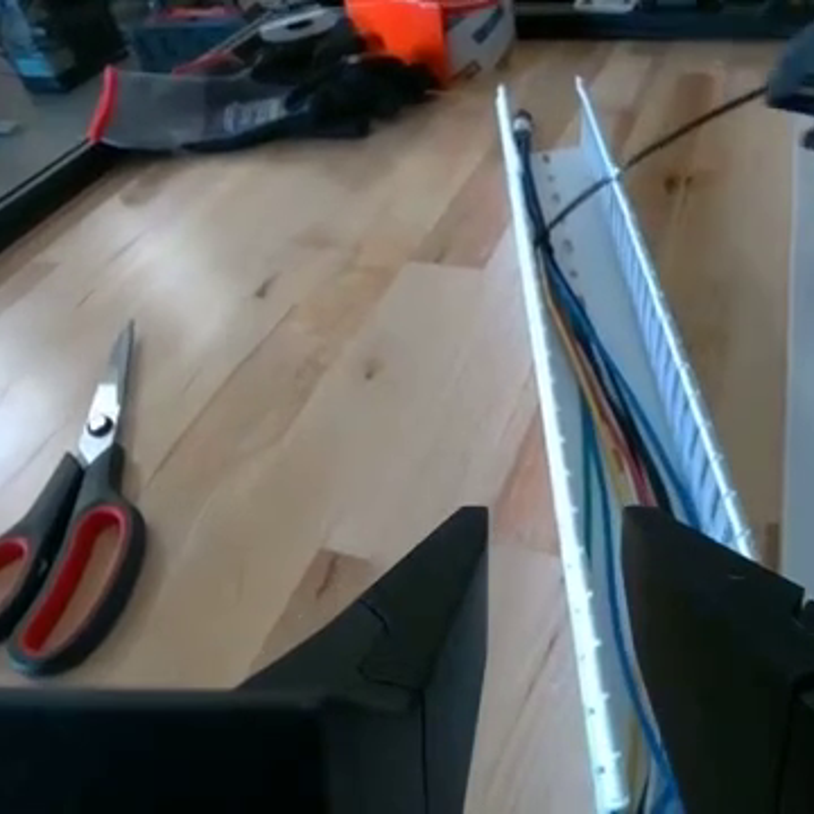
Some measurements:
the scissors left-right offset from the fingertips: Left 0.17 m
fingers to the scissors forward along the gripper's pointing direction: 0.16 m
